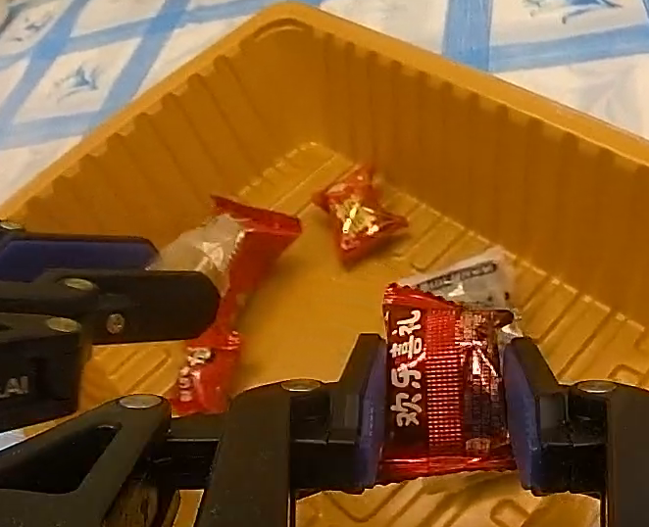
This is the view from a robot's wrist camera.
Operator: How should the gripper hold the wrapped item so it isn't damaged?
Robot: Grip gently by the sides, without crushing
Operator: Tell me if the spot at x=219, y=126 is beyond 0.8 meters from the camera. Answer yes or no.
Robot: No
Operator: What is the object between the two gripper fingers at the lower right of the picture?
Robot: A red wrapped snack packet
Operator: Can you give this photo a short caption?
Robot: Robot gripper picking up wrapped snacks
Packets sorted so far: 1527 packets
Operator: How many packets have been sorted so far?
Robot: So far, 1527 packets have been sorted.
